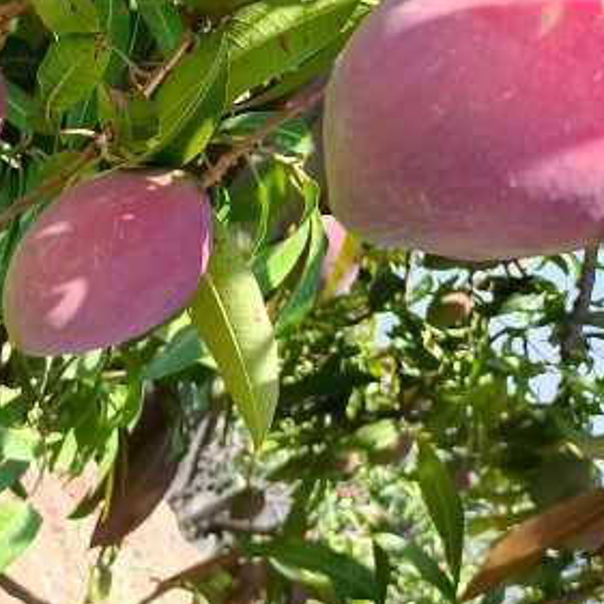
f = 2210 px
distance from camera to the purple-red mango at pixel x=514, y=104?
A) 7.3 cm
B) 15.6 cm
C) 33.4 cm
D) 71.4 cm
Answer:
D
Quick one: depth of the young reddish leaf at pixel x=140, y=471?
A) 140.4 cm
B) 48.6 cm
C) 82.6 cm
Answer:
A
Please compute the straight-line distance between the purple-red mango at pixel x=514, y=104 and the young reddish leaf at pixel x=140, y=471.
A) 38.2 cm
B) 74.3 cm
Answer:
B
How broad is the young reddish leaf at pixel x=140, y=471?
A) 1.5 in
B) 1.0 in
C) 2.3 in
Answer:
A
